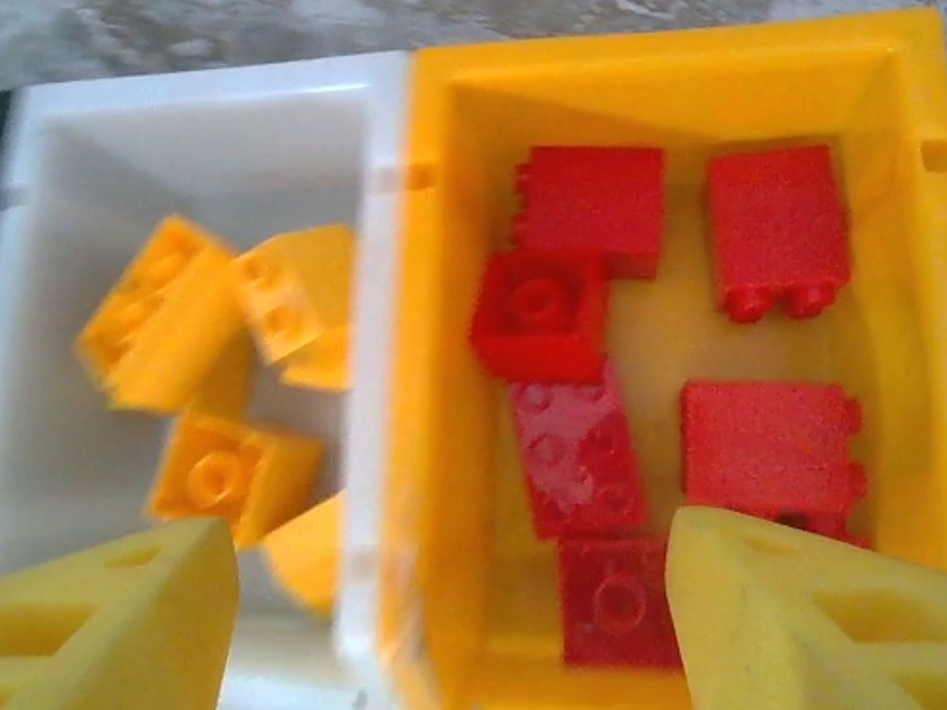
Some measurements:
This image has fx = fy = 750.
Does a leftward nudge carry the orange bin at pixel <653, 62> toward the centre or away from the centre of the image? toward the centre
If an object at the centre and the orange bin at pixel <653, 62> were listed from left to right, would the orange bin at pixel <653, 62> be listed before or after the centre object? after
